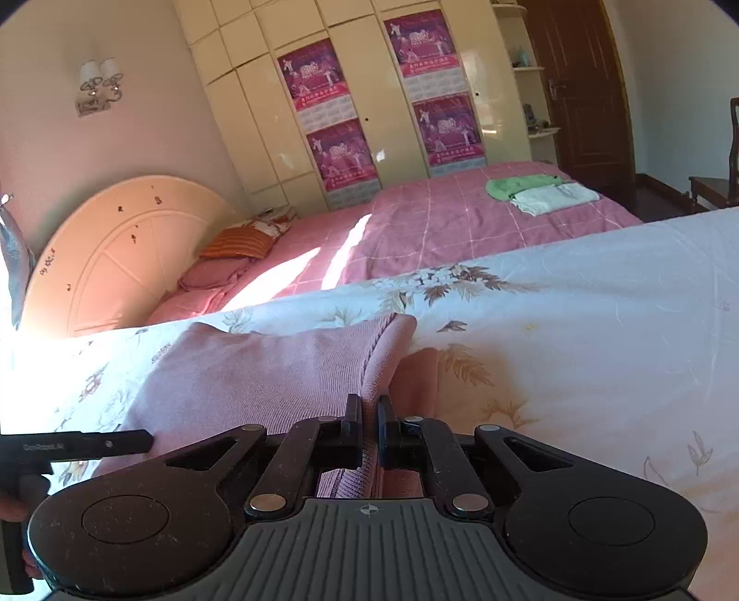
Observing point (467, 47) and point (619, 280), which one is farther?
point (467, 47)

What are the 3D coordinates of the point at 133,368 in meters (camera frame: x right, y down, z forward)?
(-0.337, 0.068, 0.406)

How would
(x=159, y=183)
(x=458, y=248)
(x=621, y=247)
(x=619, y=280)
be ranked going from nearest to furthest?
(x=619, y=280) → (x=621, y=247) → (x=458, y=248) → (x=159, y=183)

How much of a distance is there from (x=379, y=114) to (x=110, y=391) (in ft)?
7.25

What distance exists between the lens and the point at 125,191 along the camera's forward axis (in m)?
1.27

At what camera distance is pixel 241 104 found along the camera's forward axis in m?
1.98

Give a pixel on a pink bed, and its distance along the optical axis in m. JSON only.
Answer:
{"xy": [439, 222], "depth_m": 1.145}

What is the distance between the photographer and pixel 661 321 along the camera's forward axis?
0.613 feet

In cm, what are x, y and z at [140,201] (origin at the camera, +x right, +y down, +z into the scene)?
(-114.0, -59.3, 136.9)

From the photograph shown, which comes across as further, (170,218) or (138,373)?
(170,218)

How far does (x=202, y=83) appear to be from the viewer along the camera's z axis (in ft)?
6.15

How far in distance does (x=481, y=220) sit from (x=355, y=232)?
0.56 m

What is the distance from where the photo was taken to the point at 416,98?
1892mm

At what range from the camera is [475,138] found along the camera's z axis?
2.00 metres

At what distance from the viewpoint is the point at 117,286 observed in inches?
47.84

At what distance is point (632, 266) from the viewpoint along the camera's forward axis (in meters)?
0.25

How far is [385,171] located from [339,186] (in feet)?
1.12

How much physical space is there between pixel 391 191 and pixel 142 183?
1305 mm
